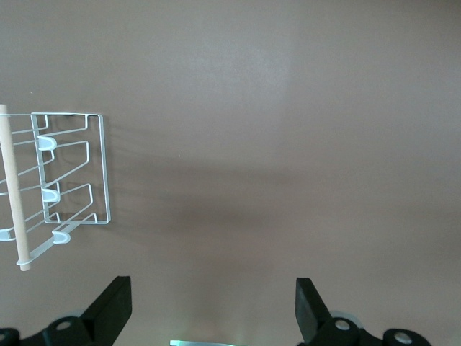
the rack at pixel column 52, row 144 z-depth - 405 mm
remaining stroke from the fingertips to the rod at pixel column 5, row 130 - 224 mm
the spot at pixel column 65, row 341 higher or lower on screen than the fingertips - lower
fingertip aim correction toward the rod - left by 301 mm and up by 106 mm
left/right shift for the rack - left by 254 mm
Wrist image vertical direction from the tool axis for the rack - up
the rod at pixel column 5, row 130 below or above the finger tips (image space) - above
